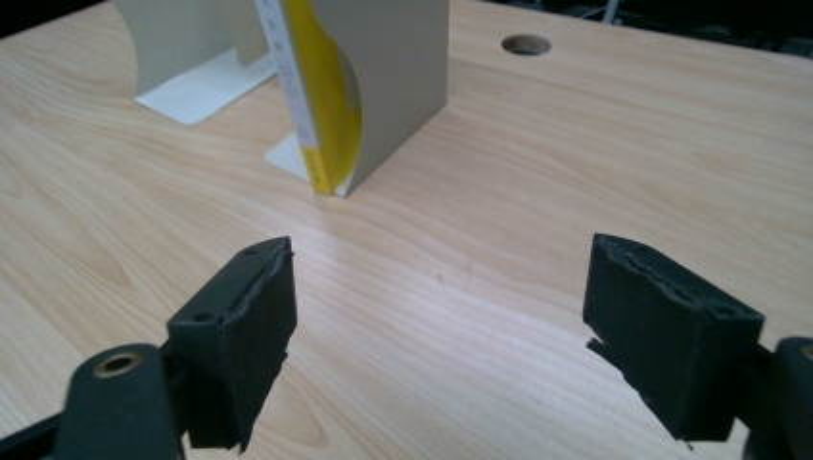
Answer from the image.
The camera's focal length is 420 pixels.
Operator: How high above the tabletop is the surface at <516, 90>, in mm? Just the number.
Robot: 0
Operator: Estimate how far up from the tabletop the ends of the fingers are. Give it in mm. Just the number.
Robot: 108
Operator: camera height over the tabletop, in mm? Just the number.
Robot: 197
